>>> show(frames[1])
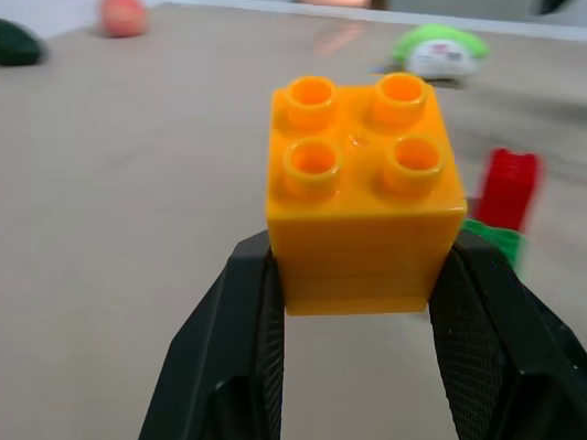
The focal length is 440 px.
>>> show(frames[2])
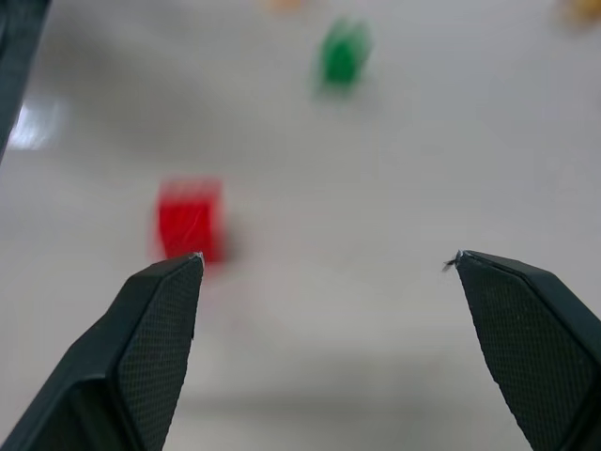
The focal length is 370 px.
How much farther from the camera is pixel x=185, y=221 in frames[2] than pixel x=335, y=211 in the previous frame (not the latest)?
3.9 inches
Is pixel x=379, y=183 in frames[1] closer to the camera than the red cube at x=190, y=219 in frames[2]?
yes
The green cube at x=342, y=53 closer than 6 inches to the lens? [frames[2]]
no
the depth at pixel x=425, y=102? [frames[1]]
3.1 inches
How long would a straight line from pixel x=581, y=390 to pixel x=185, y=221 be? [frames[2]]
5.9 inches
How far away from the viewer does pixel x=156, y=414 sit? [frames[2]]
2.7 inches
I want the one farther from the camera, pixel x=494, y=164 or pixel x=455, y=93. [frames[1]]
pixel x=455, y=93
